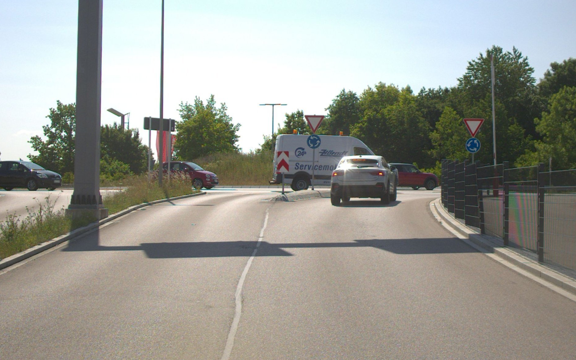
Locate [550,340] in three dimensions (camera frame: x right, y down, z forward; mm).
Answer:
(2220, 1353, 8932)

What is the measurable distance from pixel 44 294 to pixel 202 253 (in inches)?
196

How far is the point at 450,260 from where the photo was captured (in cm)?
1552

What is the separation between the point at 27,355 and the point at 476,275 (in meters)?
6.95

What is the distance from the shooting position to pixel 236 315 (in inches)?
411

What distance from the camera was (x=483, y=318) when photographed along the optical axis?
10.1 m

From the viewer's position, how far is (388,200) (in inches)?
1278

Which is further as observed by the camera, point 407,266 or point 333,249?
point 333,249

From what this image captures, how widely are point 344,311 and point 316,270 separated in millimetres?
3738

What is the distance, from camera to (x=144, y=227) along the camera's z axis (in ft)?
75.8

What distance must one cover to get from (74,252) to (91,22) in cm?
935

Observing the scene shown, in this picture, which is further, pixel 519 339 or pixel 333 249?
pixel 333 249

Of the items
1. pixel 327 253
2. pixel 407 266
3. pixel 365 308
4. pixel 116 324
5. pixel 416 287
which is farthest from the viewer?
pixel 327 253

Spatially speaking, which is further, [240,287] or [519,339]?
[240,287]

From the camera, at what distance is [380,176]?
32.3 m

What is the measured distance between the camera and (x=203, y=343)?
893 cm

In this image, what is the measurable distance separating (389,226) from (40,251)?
8.54 meters

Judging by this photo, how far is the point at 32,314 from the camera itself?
1077 cm

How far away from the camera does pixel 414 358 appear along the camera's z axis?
8.15m

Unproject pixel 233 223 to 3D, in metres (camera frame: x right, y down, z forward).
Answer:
(-1.25, 0.99, 24.08)

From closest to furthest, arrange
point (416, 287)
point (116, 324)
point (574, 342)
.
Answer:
point (574, 342) < point (116, 324) < point (416, 287)

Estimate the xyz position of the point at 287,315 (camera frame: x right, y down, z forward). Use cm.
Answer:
(0, 133, 1039)

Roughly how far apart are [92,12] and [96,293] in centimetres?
1443
